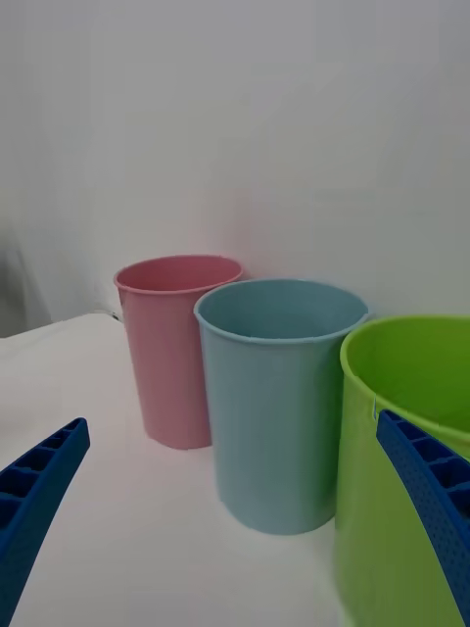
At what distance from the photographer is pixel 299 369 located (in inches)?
11.98

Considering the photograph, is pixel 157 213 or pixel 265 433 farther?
pixel 157 213

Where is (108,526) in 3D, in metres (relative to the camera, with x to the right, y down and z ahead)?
(-0.129, 0.220, 0.399)

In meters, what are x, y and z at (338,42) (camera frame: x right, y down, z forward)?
(0.100, -0.254, 0.352)

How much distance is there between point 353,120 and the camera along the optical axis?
1.193 ft

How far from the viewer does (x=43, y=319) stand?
56.66 inches

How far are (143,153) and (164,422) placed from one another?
1.432 feet

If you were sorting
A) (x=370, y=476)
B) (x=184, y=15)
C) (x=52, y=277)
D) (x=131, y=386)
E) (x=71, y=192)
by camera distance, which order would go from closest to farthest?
(x=370, y=476) → (x=184, y=15) → (x=131, y=386) → (x=71, y=192) → (x=52, y=277)

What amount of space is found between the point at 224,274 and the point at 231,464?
25.1cm

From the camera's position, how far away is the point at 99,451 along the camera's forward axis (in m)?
0.504

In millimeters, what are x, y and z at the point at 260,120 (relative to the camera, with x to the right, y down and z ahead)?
(35, -227, 443)

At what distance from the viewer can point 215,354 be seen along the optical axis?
33.1 centimetres

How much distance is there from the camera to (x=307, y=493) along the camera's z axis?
36.8cm

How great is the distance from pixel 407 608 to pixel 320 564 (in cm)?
10.2

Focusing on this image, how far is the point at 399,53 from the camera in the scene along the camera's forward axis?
0.319 metres

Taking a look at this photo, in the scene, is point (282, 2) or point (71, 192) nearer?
point (282, 2)

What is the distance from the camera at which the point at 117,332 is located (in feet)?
2.772

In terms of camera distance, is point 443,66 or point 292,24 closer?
point 443,66

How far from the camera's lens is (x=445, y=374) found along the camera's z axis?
1.066ft

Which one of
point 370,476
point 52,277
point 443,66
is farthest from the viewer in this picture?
point 52,277

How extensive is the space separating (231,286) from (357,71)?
236mm

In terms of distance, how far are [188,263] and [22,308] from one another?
137.2 centimetres

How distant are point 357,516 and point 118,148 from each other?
67.8 centimetres
